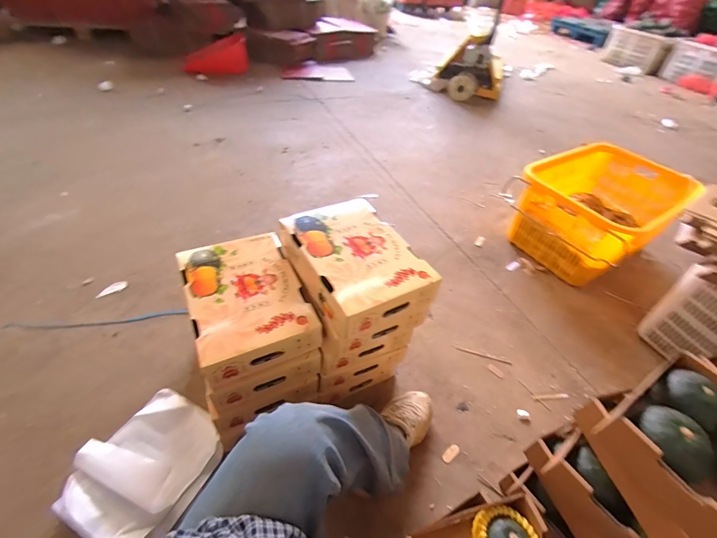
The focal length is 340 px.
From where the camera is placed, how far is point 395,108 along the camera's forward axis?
2051mm

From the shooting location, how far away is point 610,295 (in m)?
1.156

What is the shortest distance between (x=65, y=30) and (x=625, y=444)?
8.995ft

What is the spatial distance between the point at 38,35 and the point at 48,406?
1.837 metres

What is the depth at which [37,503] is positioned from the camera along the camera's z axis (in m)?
0.632

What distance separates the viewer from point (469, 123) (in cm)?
211.1

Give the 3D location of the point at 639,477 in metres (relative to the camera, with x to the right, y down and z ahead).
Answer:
(0.378, 0.281, 0.457)

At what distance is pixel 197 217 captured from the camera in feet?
4.093

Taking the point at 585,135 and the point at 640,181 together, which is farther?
the point at 585,135

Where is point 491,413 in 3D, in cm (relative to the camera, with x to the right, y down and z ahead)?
(33.6, 36.4, 85.6)

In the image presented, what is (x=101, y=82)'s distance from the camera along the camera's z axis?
173.1cm

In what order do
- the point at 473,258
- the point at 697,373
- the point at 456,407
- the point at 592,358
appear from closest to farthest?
1. the point at 697,373
2. the point at 456,407
3. the point at 592,358
4. the point at 473,258

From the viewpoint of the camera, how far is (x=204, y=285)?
681mm

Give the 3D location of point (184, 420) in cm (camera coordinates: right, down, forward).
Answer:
(-37.4, 32.6, 73.1)

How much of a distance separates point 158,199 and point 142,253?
222 millimetres

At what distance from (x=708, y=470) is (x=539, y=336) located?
0.610 metres

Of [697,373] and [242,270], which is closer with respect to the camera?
[697,373]

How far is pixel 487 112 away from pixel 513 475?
2.180 metres

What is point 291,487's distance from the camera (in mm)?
389

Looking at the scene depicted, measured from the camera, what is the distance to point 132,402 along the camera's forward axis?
78.0cm

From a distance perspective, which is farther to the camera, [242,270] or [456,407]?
[456,407]

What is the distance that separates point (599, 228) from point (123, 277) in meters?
1.445

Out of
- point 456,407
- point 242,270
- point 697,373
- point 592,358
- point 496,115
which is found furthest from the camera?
point 496,115
